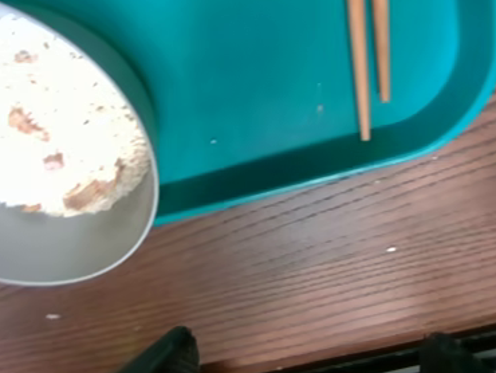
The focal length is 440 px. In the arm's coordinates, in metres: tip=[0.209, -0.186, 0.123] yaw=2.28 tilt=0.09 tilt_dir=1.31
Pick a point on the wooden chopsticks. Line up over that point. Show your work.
Wooden chopsticks: pixel (358, 34)
Where the gripper would land: (296, 129)
Gap right in the image ≈ 0.026 m
Gap up in the image ≈ 0.045 m
Image right, in the arm's axes = (cos(yaw), sin(yaw)) = (cos(2.28), sin(2.28)) = (-0.651, 0.759)
Image up, in the arm's axes = (-sin(yaw), cos(yaw)) = (-0.759, -0.651)
Move = gap right × image right + gap up × image up = 0.026 × (-0.651, 0.759) + 0.045 × (-0.759, -0.651) = (-0.051, -0.010) m
New position = tip + move = (0.209, -0.186) + (-0.051, -0.010) = (0.158, -0.196) m
Distance to move = √((-0.051)² + (-0.010)²) = 0.052 m
Lined up already (within 0.02 m)? 0.052 ≥ 0.02, so no
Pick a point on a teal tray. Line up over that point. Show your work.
Teal tray: pixel (270, 74)
Where the gripper would land: (296, 129)
Gap right in the image ≈ -0.011 m
Gap up in the image ≈ 0.027 m
Image right, in the arm's axes = (cos(yaw), sin(yaw)) = (cos(2.28), sin(2.28)) = (-0.651, 0.759)
Image up, in the arm's axes = (-sin(yaw), cos(yaw)) = (-0.759, -0.651)
Move = gap right × image right + gap up × image up = -0.011 × (-0.651, 0.759) + 0.027 × (-0.759, -0.651) = (-0.013, -0.026) m
New position = tip + move = (0.209, -0.186) + (-0.013, -0.026) = (0.196, -0.212) m
Distance to move = √((-0.013)² + (-0.026)²) = 0.029 m
Lined up already (within 0.02 m)? 0.029 ≥ 0.02, so no
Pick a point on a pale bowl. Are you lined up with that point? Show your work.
Pale bowl: pixel (2, 243)
Where the gripper would land: (296, 129)
Gap right in the image ≈ -0.135 m
Gap up in the image ≈ -0.042 m
Image right, in the arm's axes = (cos(yaw), sin(yaw)) = (cos(2.28), sin(2.28)) = (-0.651, 0.759)
Image up, in the arm's axes = (-sin(yaw), cos(yaw)) = (-0.759, -0.651)
Move = gap right × image right + gap up × image up = -0.135 × (-0.651, 0.759) + (-0.042) × (-0.759, -0.651) = (0.120, -0.075) m
New position = tip + move = (0.209, -0.186) + (0.120, -0.075) = (0.329, -0.261) m
Distance to move = √(0.120² + (-0.075)²) = 0.142 m
Lined up (within 0.02 m)? 0.142 ≥ 0.02, so no
